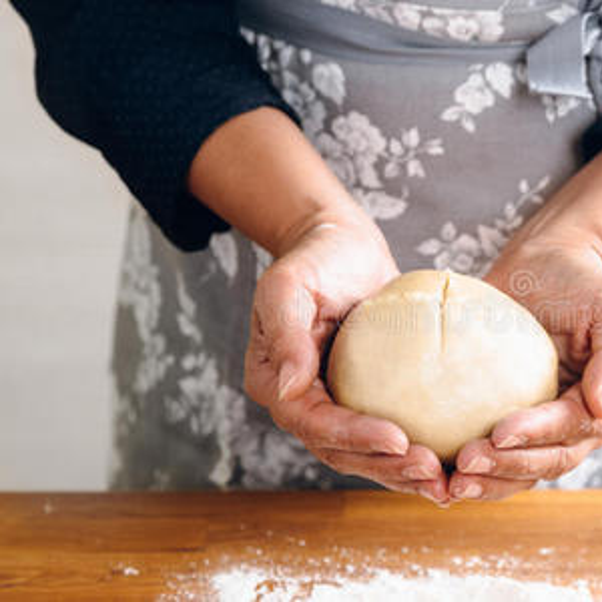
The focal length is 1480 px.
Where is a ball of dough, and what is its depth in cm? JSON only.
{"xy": [442, 358], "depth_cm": 74.6}
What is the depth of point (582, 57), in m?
0.852
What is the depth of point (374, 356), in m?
0.748
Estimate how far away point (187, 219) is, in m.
0.863
